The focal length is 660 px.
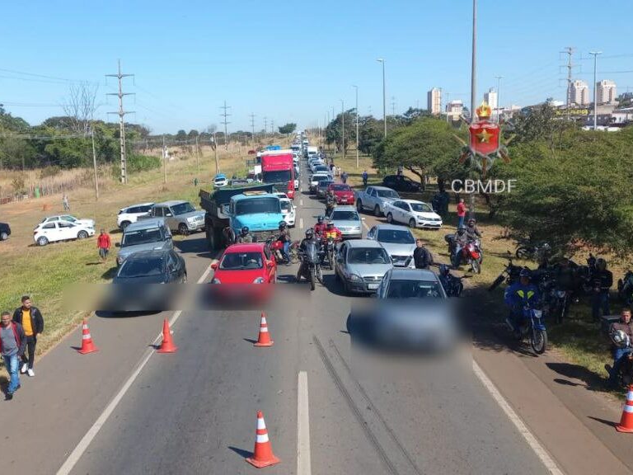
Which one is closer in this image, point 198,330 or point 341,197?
point 198,330

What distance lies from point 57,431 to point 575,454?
7.09 metres

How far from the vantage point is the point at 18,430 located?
31.3 ft

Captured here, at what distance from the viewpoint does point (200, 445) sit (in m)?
8.61

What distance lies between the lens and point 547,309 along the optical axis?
15365mm

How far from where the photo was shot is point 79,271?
25915mm

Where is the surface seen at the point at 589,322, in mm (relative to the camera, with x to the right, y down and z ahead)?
(6406, 1980, 15311)

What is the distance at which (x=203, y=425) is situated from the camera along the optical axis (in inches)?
366

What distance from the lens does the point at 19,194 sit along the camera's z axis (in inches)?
2807

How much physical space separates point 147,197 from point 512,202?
5067cm

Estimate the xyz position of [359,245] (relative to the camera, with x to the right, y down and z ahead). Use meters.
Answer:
(1.27, 0.23, 19.23)

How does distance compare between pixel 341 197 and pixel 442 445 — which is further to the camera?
pixel 341 197

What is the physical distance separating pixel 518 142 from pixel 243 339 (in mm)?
38008

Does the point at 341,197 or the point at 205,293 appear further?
the point at 341,197

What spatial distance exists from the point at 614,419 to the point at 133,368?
827cm

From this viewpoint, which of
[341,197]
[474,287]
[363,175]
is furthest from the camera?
[363,175]

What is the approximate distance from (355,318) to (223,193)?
49.1 feet

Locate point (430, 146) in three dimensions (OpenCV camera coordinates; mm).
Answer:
(8562, -6830, 49061)

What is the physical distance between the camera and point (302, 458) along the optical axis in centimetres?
816

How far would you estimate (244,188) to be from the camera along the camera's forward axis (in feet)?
91.5

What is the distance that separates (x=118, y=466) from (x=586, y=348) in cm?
949

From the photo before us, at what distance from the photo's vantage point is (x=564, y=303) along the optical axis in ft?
49.7

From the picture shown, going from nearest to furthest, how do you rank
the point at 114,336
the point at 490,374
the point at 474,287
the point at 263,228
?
1. the point at 490,374
2. the point at 114,336
3. the point at 474,287
4. the point at 263,228
